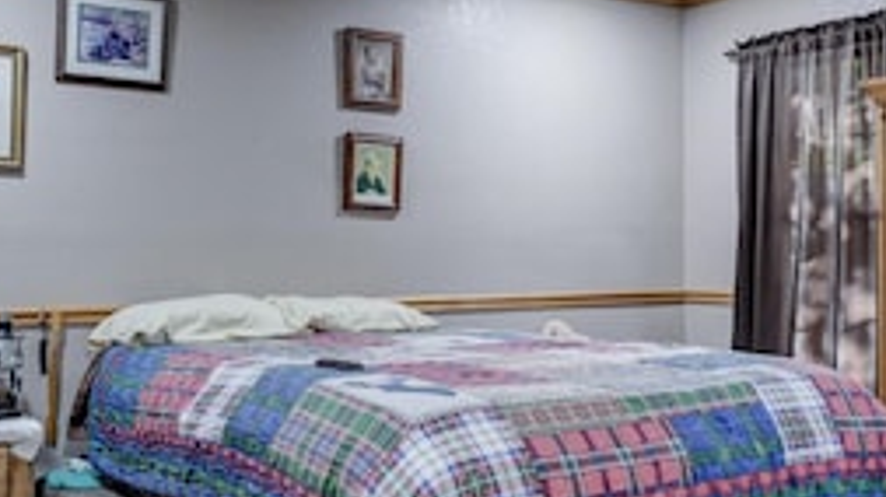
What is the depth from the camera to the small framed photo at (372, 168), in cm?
466.8
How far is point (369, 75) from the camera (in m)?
4.668
